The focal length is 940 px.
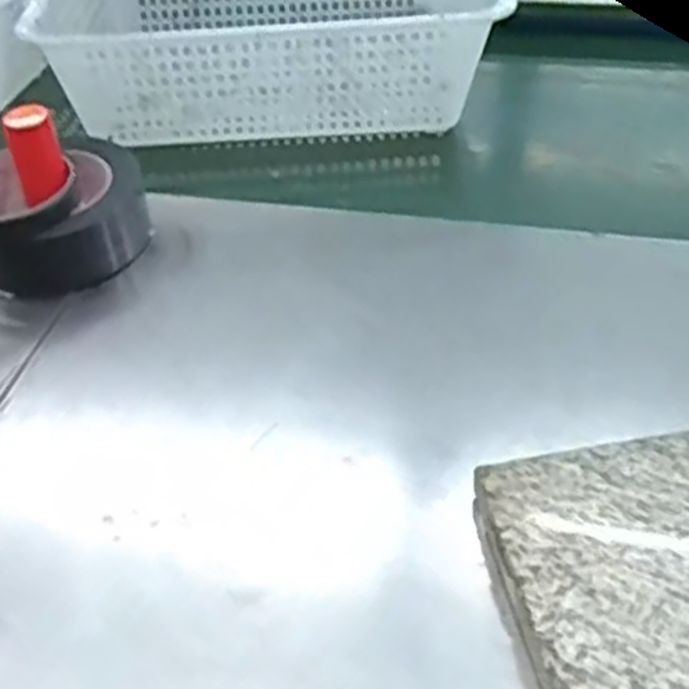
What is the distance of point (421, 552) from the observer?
442 mm

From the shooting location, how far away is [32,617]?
43.1 centimetres

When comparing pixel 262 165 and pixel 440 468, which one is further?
pixel 262 165

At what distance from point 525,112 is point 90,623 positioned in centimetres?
58.5

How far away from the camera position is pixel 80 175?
2.119 ft

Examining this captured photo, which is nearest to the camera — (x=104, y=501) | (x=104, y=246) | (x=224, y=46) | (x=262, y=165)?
(x=104, y=501)

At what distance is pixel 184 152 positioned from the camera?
32.10 inches

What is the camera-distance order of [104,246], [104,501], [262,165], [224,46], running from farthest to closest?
[262,165] > [224,46] > [104,246] > [104,501]

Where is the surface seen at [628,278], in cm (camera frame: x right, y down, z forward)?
(17.1, -4.0, 56.8)

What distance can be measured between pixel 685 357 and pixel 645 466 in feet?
0.352

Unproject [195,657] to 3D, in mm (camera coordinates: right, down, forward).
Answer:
(-65, 136, 408)

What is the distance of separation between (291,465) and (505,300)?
174 millimetres

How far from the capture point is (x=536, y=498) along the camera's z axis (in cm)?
43.8

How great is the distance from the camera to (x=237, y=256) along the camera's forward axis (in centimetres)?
61.7

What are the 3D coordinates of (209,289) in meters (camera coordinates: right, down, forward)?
(-0.086, -0.035, 0.590)

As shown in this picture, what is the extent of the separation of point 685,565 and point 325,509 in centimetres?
16.3

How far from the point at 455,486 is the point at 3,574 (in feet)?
0.737

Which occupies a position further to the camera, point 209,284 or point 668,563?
point 209,284

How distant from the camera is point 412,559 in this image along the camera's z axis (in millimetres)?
439

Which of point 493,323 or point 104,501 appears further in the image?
point 493,323

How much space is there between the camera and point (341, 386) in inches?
20.61

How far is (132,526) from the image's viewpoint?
45.7 centimetres

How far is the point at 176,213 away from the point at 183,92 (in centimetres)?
14.8
